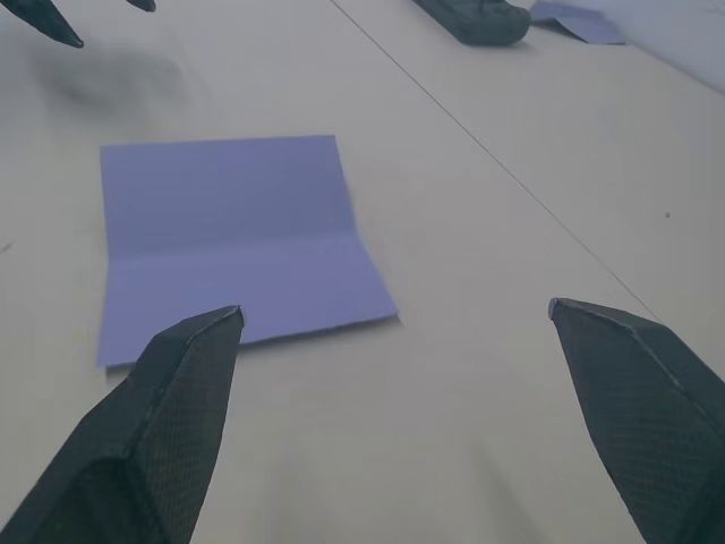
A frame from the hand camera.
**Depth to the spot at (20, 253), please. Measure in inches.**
8.6 inches

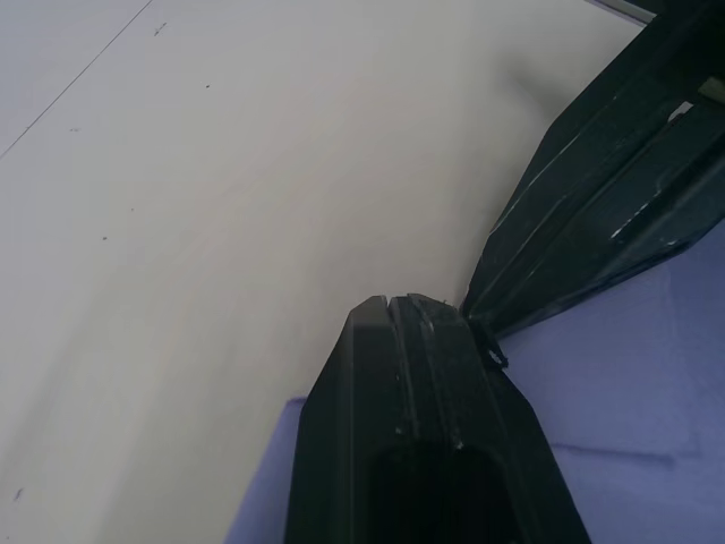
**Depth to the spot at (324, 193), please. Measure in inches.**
4.7 inches

